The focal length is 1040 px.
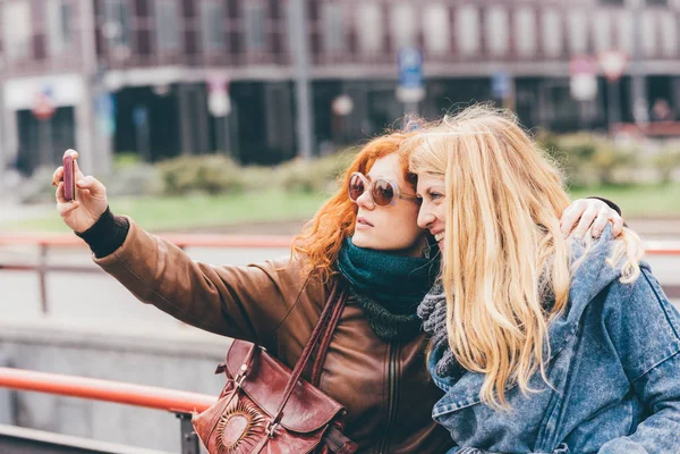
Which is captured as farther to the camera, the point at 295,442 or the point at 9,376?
the point at 9,376

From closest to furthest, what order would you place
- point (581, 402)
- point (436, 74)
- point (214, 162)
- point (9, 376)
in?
point (581, 402)
point (9, 376)
point (214, 162)
point (436, 74)

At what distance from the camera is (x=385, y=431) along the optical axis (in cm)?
270

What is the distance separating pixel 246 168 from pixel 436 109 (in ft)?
94.7

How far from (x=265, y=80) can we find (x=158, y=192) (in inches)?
882

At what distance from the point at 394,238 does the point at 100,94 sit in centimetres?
3298

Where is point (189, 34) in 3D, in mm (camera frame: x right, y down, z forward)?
(-6299, -8058, 43812)

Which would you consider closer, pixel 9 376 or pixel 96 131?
pixel 9 376

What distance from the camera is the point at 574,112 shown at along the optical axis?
58.0 metres

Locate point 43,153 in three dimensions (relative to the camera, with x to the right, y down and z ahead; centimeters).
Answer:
(-1253, -309, 4416)

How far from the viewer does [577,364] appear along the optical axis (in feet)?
7.63

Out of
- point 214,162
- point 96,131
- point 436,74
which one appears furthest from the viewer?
point 436,74

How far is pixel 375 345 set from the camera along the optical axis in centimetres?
269

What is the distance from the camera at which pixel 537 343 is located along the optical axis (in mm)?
2289

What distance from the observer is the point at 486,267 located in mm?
2373

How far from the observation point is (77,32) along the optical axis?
1624 inches

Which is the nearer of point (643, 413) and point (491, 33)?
point (643, 413)

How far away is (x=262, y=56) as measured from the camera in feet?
150

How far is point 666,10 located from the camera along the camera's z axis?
63.4 metres

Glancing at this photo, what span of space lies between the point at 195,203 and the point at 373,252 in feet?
67.2

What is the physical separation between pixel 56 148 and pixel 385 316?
4305 cm

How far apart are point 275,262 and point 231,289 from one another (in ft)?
0.52

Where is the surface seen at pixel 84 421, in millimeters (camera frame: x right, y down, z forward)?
(-2120, 1612, 8664)
